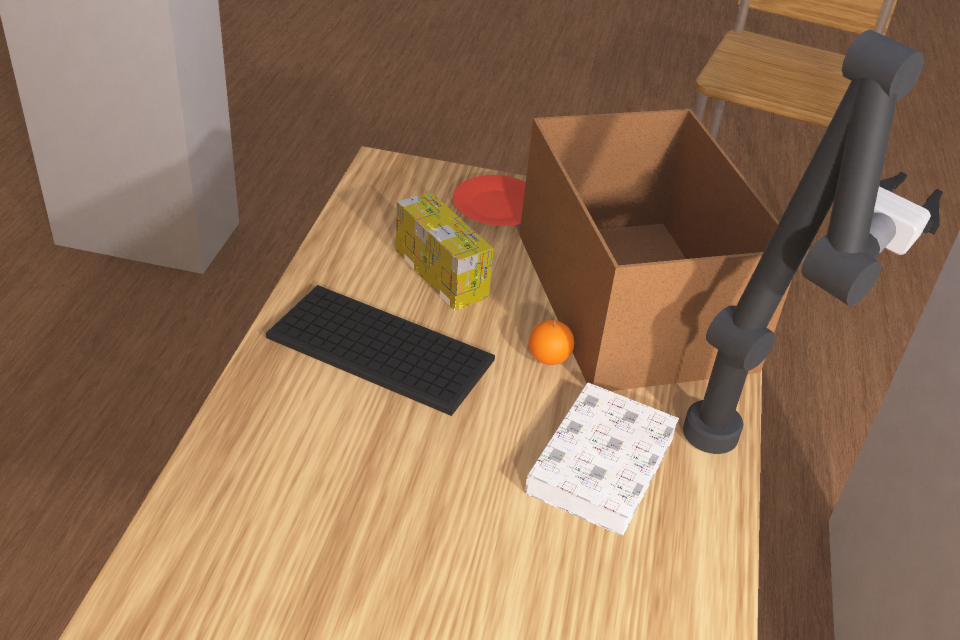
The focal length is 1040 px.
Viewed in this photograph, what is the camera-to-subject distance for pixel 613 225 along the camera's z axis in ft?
5.757

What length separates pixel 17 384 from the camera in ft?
7.871

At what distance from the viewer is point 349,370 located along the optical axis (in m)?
1.439

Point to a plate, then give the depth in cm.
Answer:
[491,199], 179.6 cm

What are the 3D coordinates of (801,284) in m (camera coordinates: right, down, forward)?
(0.901, -0.100, 2.912)

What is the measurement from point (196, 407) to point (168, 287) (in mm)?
458

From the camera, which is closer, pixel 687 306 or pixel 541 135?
pixel 687 306

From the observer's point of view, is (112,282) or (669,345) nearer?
(669,345)

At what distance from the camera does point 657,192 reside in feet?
5.679

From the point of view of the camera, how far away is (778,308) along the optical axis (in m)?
1.427

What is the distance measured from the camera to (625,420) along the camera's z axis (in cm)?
136.3

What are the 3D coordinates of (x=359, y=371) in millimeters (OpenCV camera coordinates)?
(-166, 71, 1431)

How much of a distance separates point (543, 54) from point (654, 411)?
2759 mm

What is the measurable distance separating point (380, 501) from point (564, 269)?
45.0cm

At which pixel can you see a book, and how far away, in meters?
(602, 458), 1.309 meters

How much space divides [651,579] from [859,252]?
0.441 metres

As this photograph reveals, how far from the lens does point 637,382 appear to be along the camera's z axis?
1457 millimetres

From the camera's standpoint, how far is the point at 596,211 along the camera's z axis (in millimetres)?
1726

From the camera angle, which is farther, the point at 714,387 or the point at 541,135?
the point at 541,135
